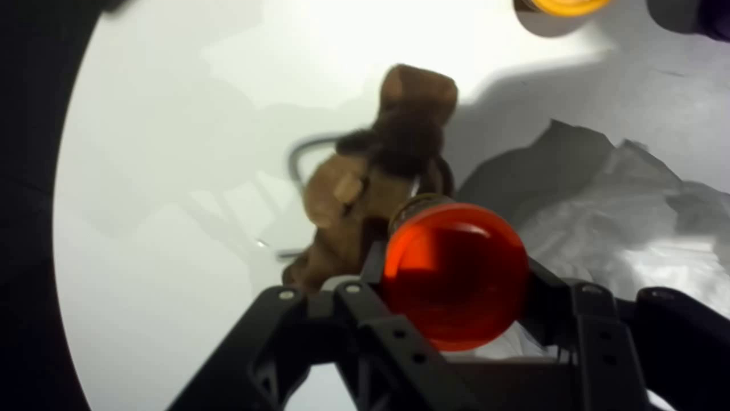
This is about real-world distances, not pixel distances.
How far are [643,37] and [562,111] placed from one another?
5.9 cm

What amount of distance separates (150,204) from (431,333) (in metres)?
0.295

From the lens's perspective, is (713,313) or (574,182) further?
(574,182)

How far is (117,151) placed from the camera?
1.125 ft

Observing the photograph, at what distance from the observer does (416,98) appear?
0.253 metres

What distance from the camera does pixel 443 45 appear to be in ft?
0.895

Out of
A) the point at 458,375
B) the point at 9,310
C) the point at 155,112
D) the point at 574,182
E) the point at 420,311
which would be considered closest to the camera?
the point at 458,375

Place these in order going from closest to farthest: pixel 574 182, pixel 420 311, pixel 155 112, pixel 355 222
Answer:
pixel 420 311, pixel 355 222, pixel 574 182, pixel 155 112

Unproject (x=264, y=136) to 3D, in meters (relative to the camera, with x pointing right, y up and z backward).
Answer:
(-0.078, 0.054, -0.316)

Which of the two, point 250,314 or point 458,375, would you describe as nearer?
point 458,375

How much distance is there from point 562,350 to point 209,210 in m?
0.308

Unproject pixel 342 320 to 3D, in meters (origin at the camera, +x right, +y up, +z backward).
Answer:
(-0.007, -0.032, -0.117)

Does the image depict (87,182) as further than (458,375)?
Yes

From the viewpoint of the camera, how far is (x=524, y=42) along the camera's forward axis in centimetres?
26.5

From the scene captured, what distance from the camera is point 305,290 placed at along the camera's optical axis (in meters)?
0.268

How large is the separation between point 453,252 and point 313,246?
13.2 cm

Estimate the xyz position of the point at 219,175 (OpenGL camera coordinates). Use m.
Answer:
(-0.118, 0.026, -0.334)

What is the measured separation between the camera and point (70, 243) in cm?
38.4

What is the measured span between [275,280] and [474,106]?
21.3cm

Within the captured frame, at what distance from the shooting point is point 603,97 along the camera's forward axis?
0.268m

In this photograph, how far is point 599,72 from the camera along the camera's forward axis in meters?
0.263

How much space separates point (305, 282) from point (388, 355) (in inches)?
7.35

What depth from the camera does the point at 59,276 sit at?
400mm
